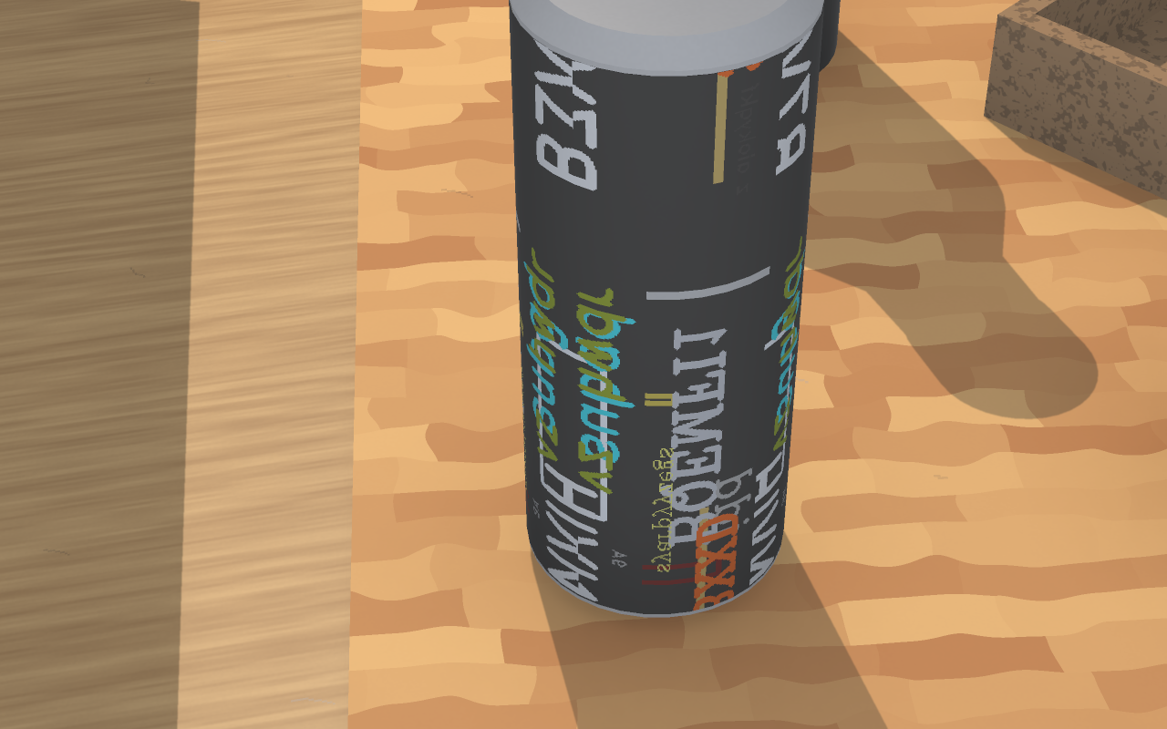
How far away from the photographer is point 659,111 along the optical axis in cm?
33.4

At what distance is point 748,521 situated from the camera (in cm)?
40.2

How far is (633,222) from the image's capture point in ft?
1.143

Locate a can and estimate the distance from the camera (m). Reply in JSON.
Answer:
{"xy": [660, 288], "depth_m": 0.357}

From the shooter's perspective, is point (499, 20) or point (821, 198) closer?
point (821, 198)

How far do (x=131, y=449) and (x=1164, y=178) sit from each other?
26.2 centimetres

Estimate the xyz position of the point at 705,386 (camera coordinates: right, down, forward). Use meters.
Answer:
(0.022, 0.004, 0.372)

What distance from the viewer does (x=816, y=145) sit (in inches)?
21.41

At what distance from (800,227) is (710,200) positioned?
0.028 meters

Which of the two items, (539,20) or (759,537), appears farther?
(759,537)

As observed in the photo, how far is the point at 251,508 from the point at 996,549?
157 mm

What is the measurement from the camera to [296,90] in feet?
1.860

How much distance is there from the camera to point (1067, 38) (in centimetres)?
52.5

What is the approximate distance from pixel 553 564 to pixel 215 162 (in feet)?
0.593

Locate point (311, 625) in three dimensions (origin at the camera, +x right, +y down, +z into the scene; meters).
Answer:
(-0.054, 0.052, 0.415)

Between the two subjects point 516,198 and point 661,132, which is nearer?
point 661,132

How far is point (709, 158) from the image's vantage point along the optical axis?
34.0 centimetres

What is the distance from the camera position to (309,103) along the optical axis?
562mm
